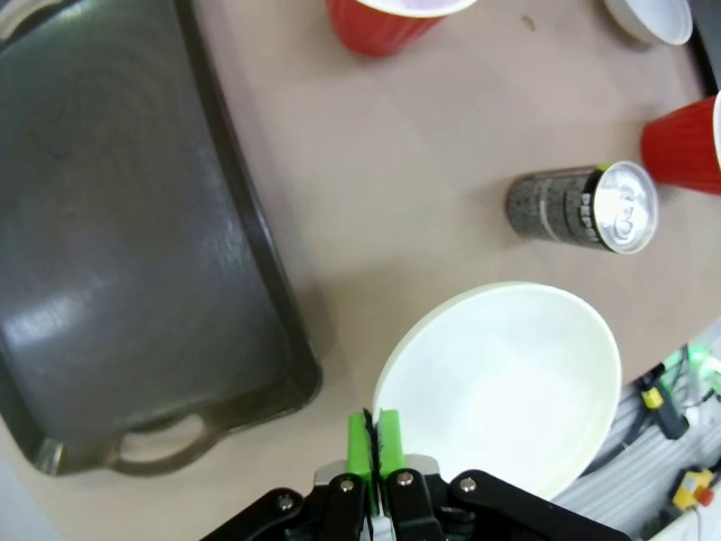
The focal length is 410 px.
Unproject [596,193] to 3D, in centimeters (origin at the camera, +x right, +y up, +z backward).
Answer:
(13.4, 4.7, -19.3)

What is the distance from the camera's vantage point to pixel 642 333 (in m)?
0.37

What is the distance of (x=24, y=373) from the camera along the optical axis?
0.24m

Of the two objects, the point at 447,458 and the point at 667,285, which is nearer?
the point at 447,458

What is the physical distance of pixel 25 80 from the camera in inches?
7.97

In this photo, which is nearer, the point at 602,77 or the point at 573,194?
the point at 573,194

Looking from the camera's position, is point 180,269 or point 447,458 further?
point 180,269

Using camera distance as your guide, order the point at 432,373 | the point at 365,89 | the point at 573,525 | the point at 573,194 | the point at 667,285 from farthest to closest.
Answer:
1. the point at 667,285
2. the point at 365,89
3. the point at 573,194
4. the point at 432,373
5. the point at 573,525

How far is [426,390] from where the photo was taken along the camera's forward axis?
156 millimetres

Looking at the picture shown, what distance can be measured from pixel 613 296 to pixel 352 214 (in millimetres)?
280

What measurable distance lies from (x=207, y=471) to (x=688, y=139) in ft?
1.57

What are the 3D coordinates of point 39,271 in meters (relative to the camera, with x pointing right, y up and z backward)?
(-0.220, 0.006, -0.230)

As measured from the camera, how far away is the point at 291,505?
0.09 metres

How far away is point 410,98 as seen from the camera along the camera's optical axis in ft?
0.90

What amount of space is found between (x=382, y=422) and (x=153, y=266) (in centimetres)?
19.5

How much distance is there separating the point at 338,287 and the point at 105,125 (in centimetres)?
20.0

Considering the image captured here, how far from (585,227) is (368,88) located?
171 mm

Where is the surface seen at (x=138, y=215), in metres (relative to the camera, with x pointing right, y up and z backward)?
(-0.140, 0.042, -0.241)

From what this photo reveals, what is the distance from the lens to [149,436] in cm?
26.9

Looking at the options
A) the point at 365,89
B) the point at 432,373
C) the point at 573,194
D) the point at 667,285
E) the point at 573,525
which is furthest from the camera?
the point at 667,285

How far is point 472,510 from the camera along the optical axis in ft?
0.27

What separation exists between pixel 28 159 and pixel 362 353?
287 mm

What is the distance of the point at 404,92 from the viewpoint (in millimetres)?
274
